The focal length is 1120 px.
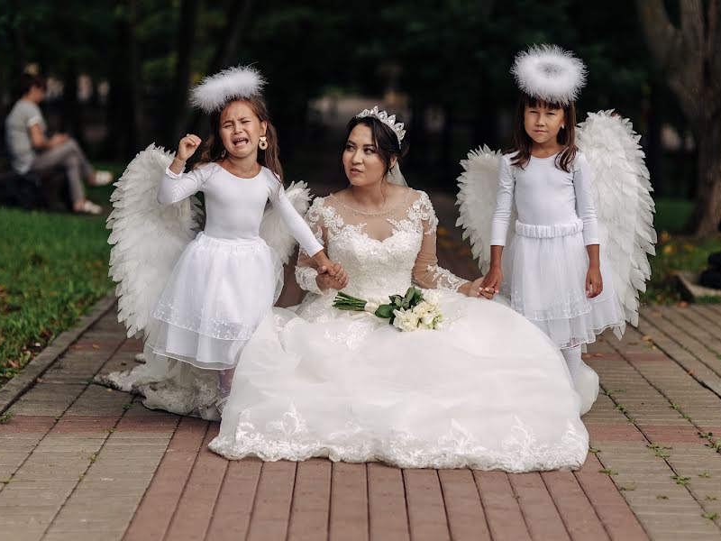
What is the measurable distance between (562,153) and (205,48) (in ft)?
68.0

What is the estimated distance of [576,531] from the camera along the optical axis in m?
4.51

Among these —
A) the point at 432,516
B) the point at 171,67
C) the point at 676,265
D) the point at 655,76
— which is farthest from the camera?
the point at 171,67

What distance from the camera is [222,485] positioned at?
5005mm

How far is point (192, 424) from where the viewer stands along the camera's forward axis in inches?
237

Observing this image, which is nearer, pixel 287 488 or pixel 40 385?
pixel 287 488

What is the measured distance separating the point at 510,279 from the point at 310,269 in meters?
1.12

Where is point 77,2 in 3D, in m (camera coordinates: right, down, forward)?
(-5.31, -5.04, 21.12)

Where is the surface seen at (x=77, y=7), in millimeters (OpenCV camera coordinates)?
(-5233, -4866, 20804)

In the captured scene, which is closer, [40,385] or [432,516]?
[432,516]

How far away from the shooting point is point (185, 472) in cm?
518

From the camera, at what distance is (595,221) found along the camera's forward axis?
6038mm

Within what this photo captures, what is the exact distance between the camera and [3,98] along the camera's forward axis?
74.9ft

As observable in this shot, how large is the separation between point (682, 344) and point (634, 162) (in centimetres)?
232

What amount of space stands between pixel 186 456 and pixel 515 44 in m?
13.4

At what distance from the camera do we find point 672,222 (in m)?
15.8

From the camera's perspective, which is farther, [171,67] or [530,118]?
[171,67]

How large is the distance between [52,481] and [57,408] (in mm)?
1300

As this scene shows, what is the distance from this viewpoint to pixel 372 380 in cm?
550

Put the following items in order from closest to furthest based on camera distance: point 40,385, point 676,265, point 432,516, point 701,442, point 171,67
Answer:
point 432,516 < point 701,442 < point 40,385 < point 676,265 < point 171,67

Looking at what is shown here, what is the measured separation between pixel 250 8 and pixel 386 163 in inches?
567

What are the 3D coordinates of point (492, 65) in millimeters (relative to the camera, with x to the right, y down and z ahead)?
(2111, -3278, 17907)

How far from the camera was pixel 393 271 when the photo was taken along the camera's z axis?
605 cm
